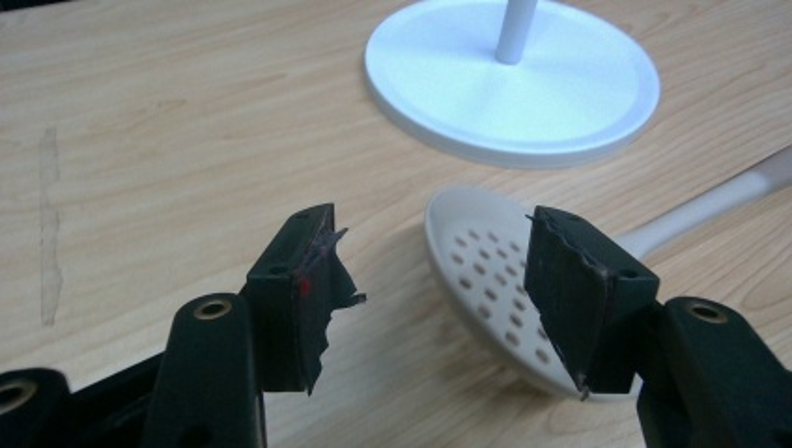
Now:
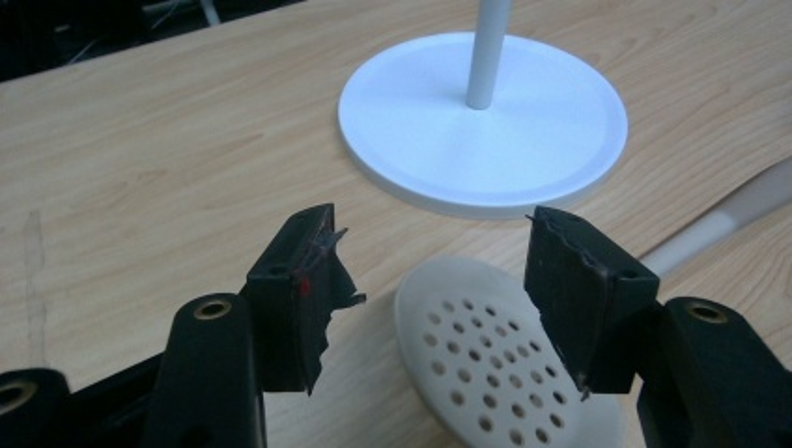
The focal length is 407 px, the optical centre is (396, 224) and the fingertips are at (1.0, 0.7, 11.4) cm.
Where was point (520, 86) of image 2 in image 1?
[551, 46]
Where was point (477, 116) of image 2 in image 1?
[506, 71]
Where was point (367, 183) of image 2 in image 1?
[391, 126]
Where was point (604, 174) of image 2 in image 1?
[633, 132]
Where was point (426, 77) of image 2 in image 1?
[456, 32]
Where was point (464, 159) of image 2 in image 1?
[491, 109]
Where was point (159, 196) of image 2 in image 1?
[179, 124]
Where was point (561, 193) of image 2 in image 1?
[587, 146]
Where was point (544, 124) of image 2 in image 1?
[574, 82]
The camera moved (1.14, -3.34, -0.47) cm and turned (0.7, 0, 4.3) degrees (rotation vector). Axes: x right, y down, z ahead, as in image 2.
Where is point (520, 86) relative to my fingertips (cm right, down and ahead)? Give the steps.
Match in image 1: (551, 46)
Lens distortion: small
Corrected for the turn = (551, 46) rotated by (-0.7, 0, -4.3) degrees = (537, 41)
Shift in y = 41 − 86 = -45 px
Pixels from centre = 41 − 224 = -183 px
Depth = (focal length × move down − pixels from centre × move ahead) / shift = (407 × (-3.34) − (-183) × (-0.47)) / (-45) = (-1359.38 − 86.01) / (-45) = -1445.39 / (-45) = 32.1 cm
Right of the camera = (x − centre x) × depth / focal length = (520 − 396) × 32.1 / 407 = 9.8 cm
Down from the camera = (y − centre y) × depth / focal length = (86 − 224) × 32.1 / 407 = -10.9 cm
Offset = (right, down, depth) − fingertips = (9.8, -10.9, 32.1) − (1.0, 0.7, 11.4) = (8.8, -11.6, 20.7) cm
Is that point where the fingertips would close? no
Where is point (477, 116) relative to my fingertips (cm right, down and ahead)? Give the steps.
Match in image 1: (506, 71)
Lens distortion: small
Corrected for the turn = (506, 71) rotated by (-0.7, 0, -4.3) degrees = (494, 69)
Shift in y = 69 − 116 = -47 px
Pixels from centre = 69 − 224 = -155 px
Depth = (focal length × move down − pixels from centre × move ahead) / shift = (407 × (-3.34) − (-155) × (-0.47)) / (-47) = (-1359.38 − 72.85) / (-47) = -1432.23 / (-47) = 30.5 cm
Right of the camera = (x − centre x) × depth / focal length = (477 − 396) × 30.5 / 407 = 6.1 cm
Down from the camera = (y − centre y) × depth / focal length = (116 − 224) × 30.5 / 407 = -8.1 cm
Offset = (right, down, depth) − fingertips = (6.1, -8.1, 30.5) − (1.0, 0.7, 11.4) = (5.1, -8.8, 19.1) cm
Is that point where the fingertips would close? no
